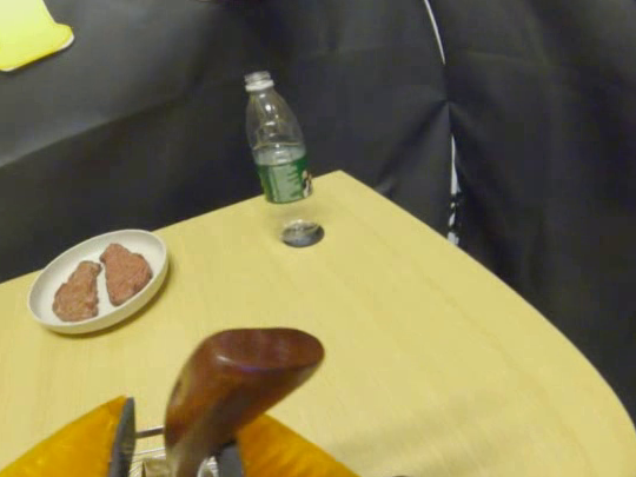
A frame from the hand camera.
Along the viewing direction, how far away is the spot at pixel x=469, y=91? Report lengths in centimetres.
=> Approximately 75.2 centimetres
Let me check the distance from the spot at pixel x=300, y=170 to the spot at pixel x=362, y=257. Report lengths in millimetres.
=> Approximately 126 millimetres
